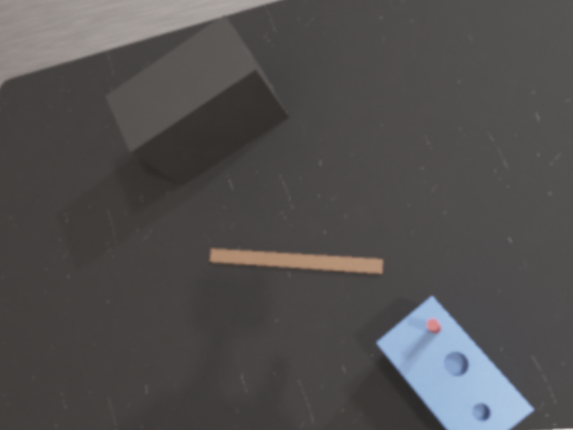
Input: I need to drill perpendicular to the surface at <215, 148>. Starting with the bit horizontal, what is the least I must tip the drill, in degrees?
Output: 0
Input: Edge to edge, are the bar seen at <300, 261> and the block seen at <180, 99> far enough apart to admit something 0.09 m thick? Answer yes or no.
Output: No
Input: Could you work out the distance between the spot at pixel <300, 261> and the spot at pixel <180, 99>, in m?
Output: 0.14
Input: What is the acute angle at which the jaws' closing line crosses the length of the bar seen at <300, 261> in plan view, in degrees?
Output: 6
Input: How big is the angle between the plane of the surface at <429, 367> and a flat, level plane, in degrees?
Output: 0
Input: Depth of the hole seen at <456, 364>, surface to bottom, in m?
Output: 0.01
